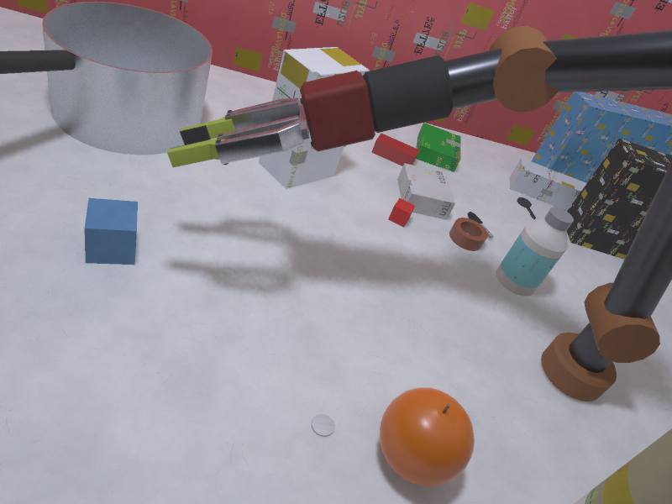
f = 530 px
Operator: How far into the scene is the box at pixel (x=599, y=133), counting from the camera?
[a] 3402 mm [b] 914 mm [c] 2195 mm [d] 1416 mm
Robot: b
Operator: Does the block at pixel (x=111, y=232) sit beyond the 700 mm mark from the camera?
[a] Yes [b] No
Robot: b
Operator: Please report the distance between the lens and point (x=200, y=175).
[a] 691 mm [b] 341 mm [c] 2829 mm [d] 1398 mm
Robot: a
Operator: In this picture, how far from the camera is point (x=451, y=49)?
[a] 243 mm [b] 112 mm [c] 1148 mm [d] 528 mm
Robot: c
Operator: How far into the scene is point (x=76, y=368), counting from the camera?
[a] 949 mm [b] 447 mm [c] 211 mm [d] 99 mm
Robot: b
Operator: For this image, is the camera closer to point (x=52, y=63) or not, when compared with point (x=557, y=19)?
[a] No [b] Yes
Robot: b
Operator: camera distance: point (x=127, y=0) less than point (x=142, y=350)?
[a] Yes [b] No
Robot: b
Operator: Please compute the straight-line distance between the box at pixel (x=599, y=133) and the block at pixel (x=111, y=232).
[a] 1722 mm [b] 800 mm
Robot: b
